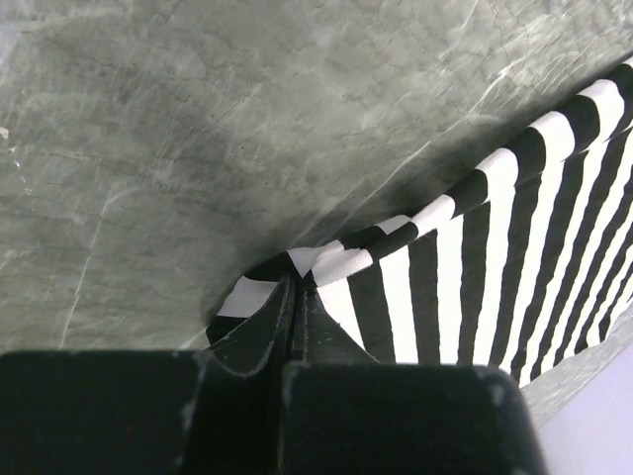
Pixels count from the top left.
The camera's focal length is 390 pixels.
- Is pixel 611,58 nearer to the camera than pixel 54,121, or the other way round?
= pixel 54,121
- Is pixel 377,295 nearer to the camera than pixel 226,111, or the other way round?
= pixel 226,111
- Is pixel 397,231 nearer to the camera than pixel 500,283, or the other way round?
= pixel 397,231
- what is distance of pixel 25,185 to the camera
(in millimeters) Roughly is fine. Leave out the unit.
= 109
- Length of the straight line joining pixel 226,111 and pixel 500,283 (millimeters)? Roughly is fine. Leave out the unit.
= 238
